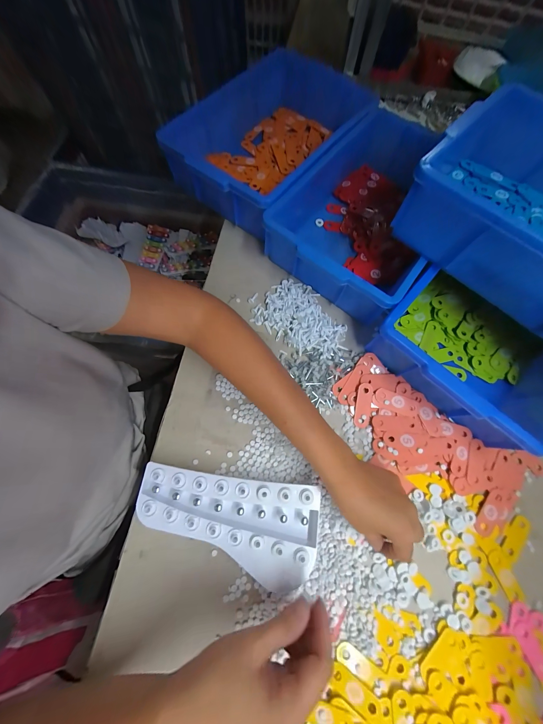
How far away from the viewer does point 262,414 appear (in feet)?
1.223

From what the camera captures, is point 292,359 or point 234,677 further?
point 292,359

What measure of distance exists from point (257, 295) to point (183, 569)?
0.417m

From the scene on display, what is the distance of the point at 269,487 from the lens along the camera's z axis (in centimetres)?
31.3

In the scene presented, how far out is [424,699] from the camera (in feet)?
0.902

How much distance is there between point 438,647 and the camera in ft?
0.967

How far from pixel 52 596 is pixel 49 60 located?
1315 millimetres

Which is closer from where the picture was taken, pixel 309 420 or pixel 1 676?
pixel 309 420

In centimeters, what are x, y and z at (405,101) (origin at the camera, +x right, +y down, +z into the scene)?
(33.2, -64.6, 60.1)

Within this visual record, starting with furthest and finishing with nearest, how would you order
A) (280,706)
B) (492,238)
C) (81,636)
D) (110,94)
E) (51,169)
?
(51,169), (110,94), (81,636), (492,238), (280,706)

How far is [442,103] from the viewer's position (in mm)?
609

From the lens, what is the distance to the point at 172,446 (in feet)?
1.144

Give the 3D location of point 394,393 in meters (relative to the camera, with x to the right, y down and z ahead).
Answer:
(0.191, 0.049, 0.377)

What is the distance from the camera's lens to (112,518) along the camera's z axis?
36.9 centimetres

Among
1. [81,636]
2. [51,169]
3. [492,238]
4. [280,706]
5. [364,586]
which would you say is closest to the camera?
[280,706]

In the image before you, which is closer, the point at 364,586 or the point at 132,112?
the point at 364,586

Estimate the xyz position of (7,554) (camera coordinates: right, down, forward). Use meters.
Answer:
(-0.236, 0.172, 0.217)

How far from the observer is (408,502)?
0.291 metres

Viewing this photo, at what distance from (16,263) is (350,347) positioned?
1.312 ft

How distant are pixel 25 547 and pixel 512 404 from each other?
63.2cm

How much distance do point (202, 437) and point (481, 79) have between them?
1014 mm

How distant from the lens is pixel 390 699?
0.273 m

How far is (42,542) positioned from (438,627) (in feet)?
1.540
